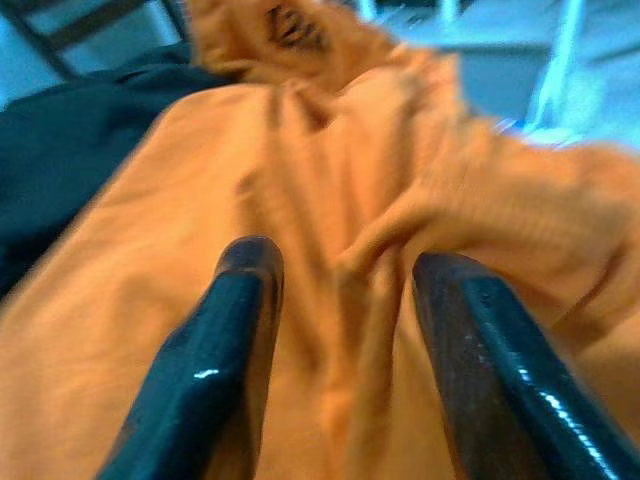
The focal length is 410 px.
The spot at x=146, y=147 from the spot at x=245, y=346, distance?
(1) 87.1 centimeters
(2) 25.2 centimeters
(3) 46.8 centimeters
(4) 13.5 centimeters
4
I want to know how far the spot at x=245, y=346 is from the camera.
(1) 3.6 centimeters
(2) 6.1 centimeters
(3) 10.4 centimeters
2
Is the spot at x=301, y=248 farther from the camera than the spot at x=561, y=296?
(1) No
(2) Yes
2
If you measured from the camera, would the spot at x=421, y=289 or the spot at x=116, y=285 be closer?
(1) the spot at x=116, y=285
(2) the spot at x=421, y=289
2
